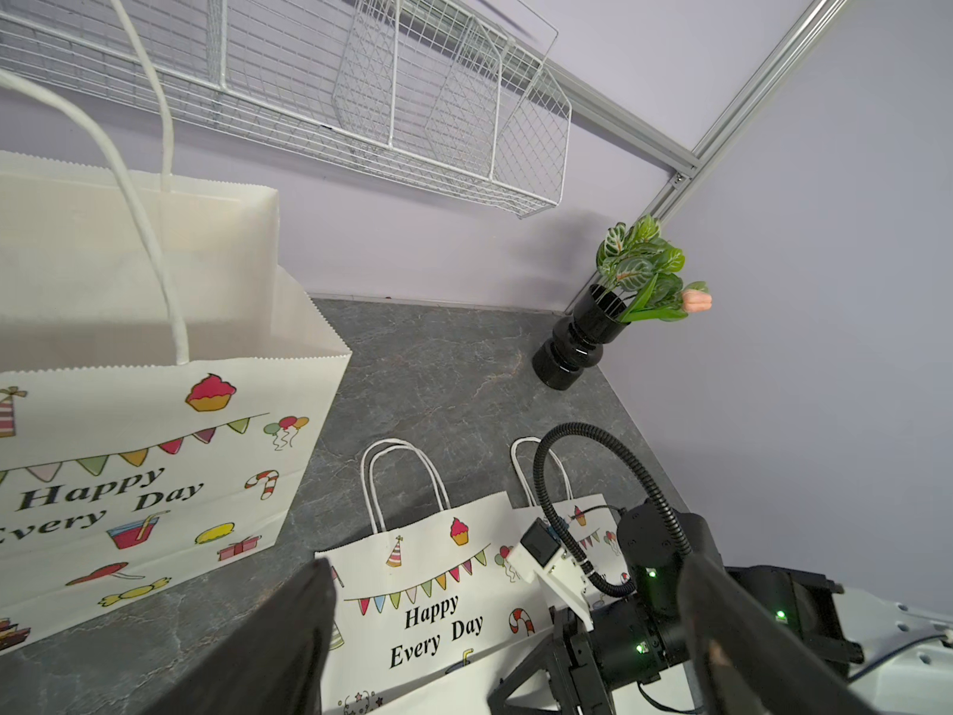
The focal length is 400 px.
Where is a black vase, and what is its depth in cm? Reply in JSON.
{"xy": [587, 329], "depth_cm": 69.0}
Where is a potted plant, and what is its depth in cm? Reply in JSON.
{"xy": [639, 289], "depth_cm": 65.6}
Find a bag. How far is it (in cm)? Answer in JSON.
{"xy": [432, 606], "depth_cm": 40.5}
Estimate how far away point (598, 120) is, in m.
0.59
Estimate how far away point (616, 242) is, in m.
0.64
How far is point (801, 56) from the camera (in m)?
0.66
